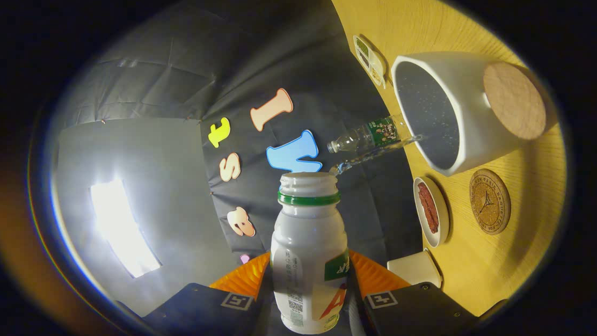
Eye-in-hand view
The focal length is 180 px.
What is the distance between the camera and the spot at (258,275), in cm?
8.8 centimetres

Which one is less deep in the scene, the spot at (239,142) or the spot at (302,187)?
the spot at (302,187)

Who's farther from the camera here, the spot at (384,206) or the spot at (212,182)?
the spot at (212,182)

Say how far the spot at (258,275) is from the spot at (239,142). In cm, please.
106.5 centimetres

How far is the spot at (215,257) from me, looking through this camera, in cm?
132.0 centimetres

what depth is the spot at (261,282) at
In cm, please.
8.0 centimetres

Estimate, in the real 3D scene, the distance from the spot at (215,257) to the spot at (261,282). In cm, please.
170.3 centimetres

